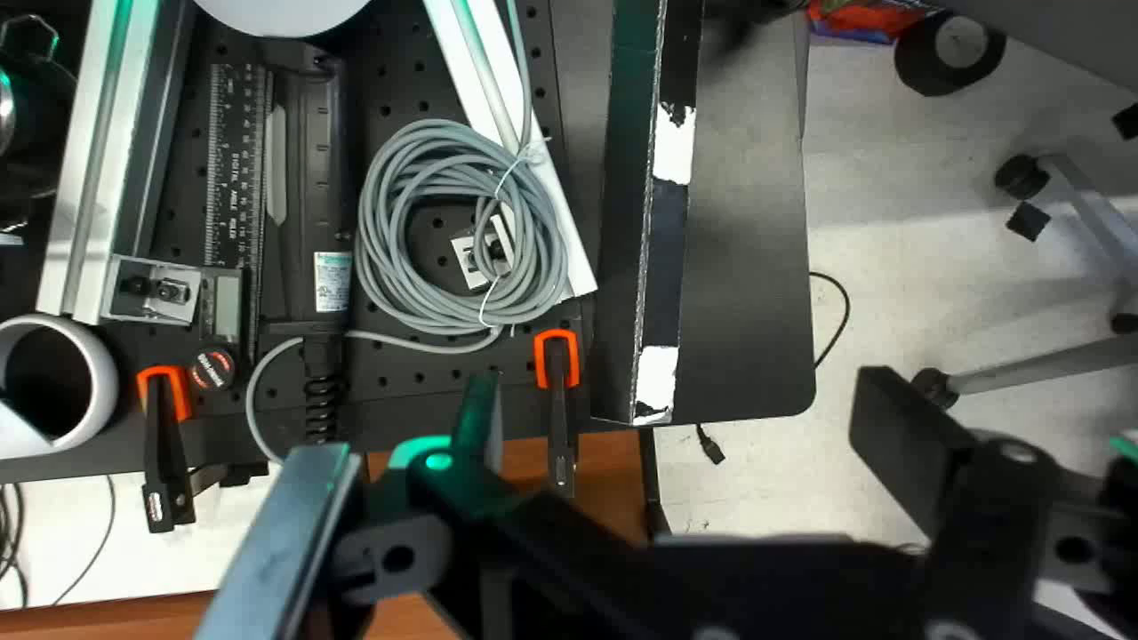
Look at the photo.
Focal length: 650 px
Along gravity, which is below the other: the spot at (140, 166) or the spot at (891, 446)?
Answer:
It's the spot at (140, 166).
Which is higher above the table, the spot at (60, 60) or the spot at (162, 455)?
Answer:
It's the spot at (162, 455).
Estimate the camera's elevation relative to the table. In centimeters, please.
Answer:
It's 45.3 centimeters up.
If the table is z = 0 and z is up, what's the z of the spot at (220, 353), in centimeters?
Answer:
It's 1.6 centimeters up.
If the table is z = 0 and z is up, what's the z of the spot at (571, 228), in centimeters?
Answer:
It's 2.3 centimeters up.
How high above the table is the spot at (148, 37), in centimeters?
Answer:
Its height is 2.4 centimeters.
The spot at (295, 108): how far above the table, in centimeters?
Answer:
Its height is 2.1 centimeters.
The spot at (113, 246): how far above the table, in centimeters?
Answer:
It's 2.2 centimeters up.
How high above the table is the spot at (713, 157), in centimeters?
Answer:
It's 0.0 centimeters up.
